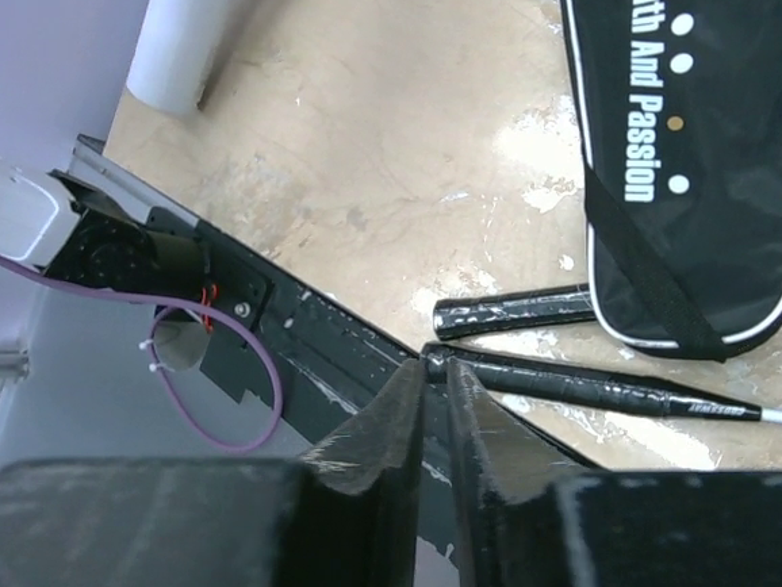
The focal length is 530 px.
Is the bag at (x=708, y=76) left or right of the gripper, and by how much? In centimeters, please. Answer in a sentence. The arm's lateral step to align the jaws with the bag is 15.4 centimeters right.
